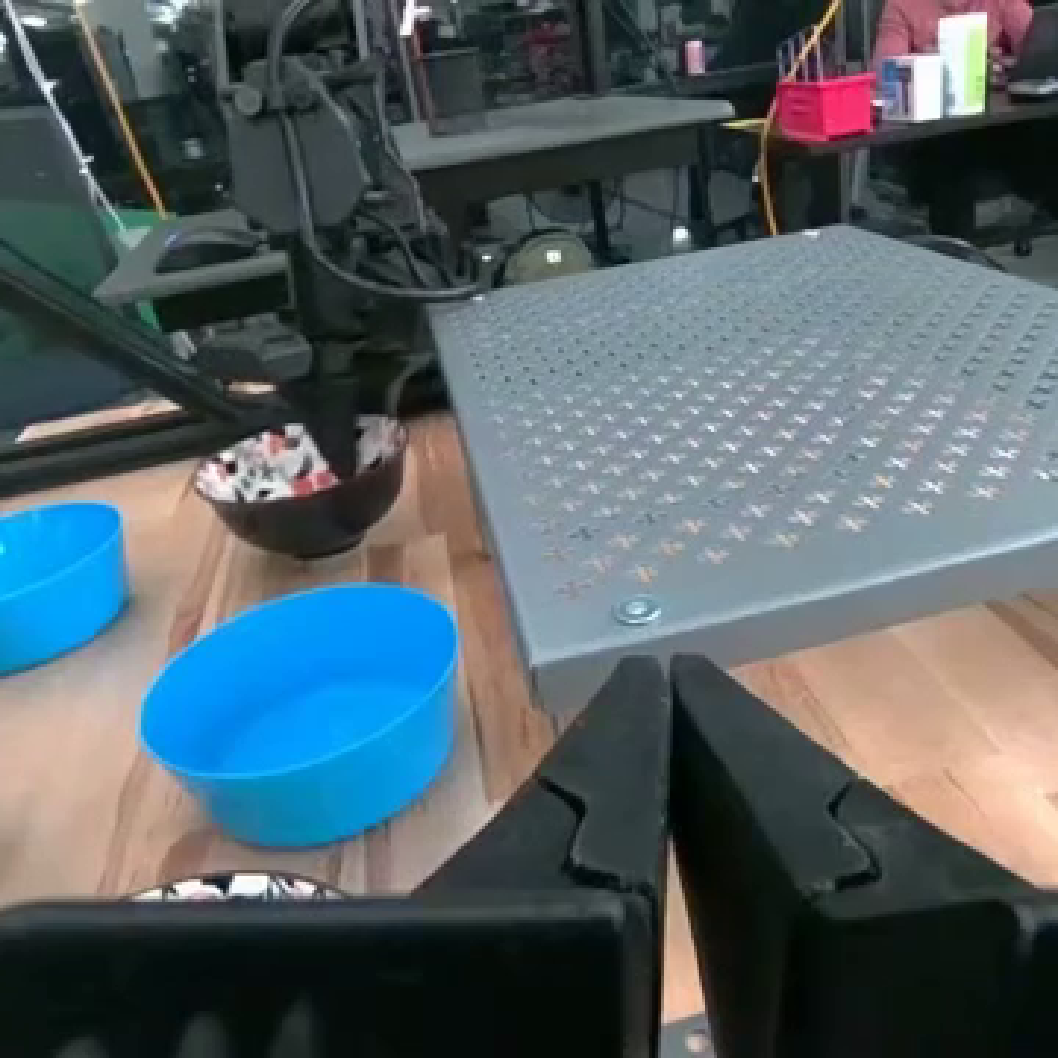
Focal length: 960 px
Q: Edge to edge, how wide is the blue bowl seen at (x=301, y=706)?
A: From the image, the width of the blue bowl seen at (x=301, y=706) is estimated at 11.8 cm.
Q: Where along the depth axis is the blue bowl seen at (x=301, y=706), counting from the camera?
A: Along the camera's viewing axis, the blue bowl seen at (x=301, y=706) is 41.0 cm out.
